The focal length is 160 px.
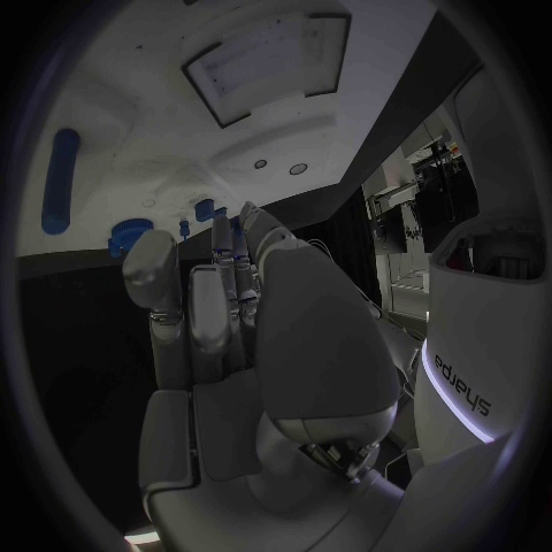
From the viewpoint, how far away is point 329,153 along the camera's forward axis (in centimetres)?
15.1

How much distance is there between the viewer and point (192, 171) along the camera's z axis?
0.118m

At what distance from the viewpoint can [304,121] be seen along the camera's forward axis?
9.9 centimetres

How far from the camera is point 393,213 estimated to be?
1.153 m

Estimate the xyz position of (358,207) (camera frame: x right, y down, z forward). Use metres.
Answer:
(0.823, -0.523, 1.289)

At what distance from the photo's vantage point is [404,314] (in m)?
3.137

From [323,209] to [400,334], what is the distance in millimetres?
399

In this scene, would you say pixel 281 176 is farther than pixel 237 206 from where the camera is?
No

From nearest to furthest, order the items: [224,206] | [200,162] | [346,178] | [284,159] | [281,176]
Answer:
[200,162]
[284,159]
[281,176]
[224,206]
[346,178]

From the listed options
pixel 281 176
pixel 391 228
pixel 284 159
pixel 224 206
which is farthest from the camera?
pixel 391 228

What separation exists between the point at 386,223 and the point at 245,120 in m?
1.717

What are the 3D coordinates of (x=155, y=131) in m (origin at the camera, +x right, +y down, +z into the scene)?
(-0.074, -0.073, 0.064)

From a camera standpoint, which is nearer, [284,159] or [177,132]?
[177,132]

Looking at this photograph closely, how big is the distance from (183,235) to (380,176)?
5.048 ft

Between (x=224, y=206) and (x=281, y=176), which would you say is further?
(x=224, y=206)

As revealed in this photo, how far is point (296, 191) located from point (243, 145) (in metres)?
0.145

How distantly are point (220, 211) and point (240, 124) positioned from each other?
0.125 metres

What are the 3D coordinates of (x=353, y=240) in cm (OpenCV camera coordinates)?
(77.3, -26.4, 133.2)

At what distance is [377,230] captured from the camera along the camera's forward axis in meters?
1.447

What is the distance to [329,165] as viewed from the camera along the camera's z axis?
7.06 inches

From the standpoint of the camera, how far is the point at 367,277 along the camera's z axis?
1.359m

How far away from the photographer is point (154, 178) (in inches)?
4.06
